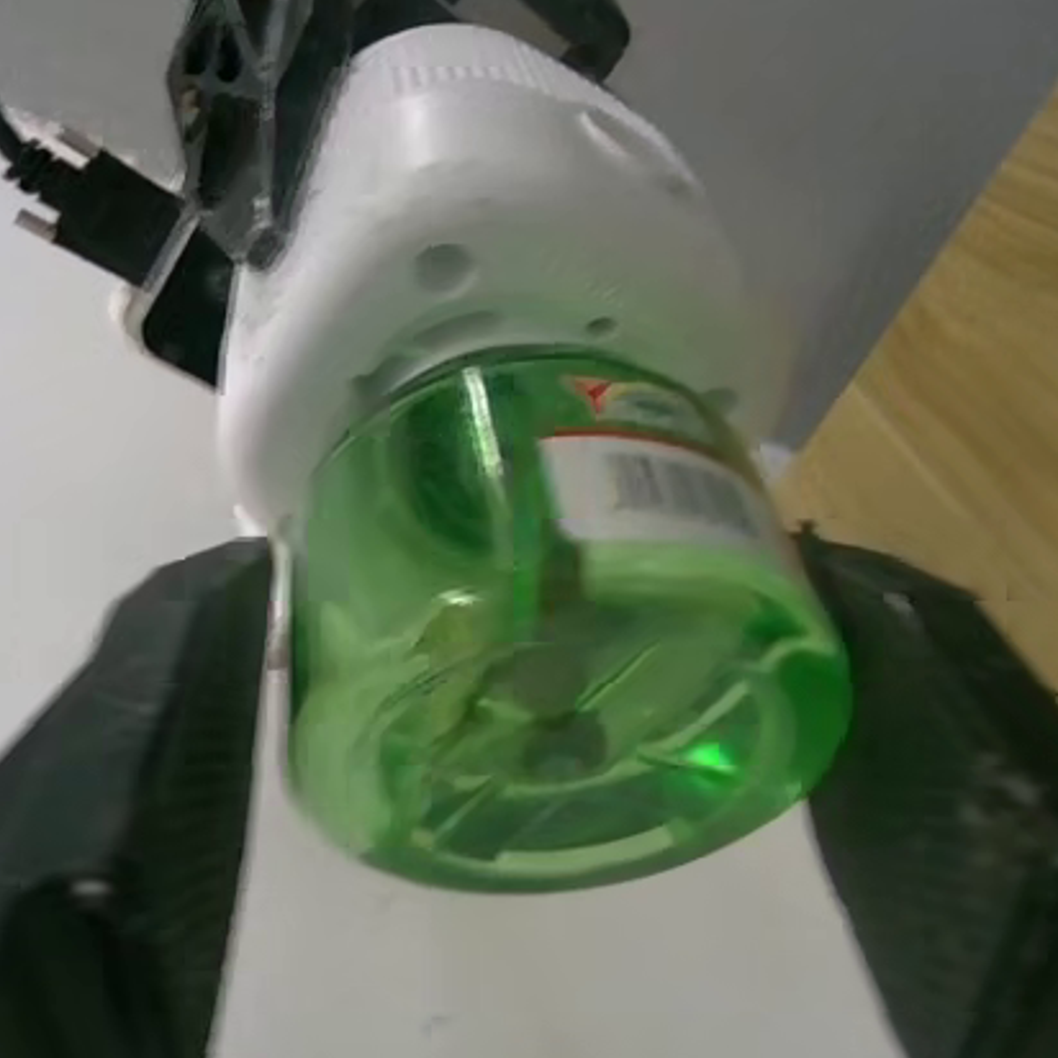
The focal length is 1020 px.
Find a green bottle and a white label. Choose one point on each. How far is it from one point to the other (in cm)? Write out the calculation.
Green bottle: at (571, 671), depth ≈ 8.0 cm
White label: at (622, 489), depth ≈ 7.9 cm
Offset across the image ≈ 1.5 cm
Depth offset = 8.0 − 7.9 = 0.1 cm
Distance = √(offset across the image² + depth offset²) = √(1.5² + 0.1²) = 1.5 cm
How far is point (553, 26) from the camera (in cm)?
16.4
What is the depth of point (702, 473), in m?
0.083
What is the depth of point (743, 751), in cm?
8.5
